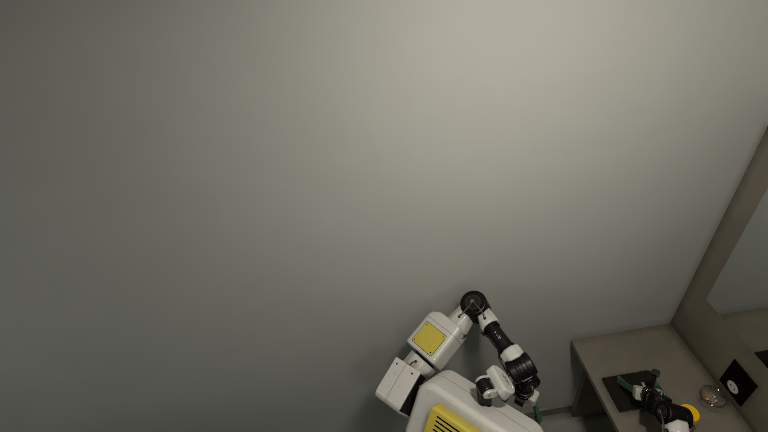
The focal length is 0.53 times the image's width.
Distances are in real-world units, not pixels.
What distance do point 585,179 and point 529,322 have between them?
0.775 meters

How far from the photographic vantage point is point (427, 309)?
1751mm

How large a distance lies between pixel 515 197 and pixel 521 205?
0.153ft

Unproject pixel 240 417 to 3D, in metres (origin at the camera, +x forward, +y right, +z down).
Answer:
(2.155, -0.743, 1.043)

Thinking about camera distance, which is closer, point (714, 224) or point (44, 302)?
point (44, 302)

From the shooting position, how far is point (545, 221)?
150.1 cm

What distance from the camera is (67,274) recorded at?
1.432 m

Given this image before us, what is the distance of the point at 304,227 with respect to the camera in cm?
140.7

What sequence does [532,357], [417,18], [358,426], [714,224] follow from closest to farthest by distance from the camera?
[417,18]
[714,224]
[532,357]
[358,426]

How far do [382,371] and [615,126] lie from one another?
1.455 m

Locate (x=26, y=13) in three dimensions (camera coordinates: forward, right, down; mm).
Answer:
(939, -806, -457)

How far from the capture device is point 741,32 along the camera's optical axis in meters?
1.133

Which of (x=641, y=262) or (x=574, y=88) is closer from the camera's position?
(x=574, y=88)

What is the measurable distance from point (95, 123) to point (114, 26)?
0.279 m

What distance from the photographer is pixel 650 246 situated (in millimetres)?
1643

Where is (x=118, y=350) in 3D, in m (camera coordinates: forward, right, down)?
(1.716, -1.095, 0.555)

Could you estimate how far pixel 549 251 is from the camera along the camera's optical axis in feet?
5.258

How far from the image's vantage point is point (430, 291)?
1.680 meters

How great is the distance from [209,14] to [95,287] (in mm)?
1081

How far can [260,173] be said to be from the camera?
1259mm

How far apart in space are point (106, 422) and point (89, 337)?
27.78 inches

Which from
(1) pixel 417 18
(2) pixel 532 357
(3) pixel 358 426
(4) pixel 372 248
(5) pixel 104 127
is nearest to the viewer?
(1) pixel 417 18
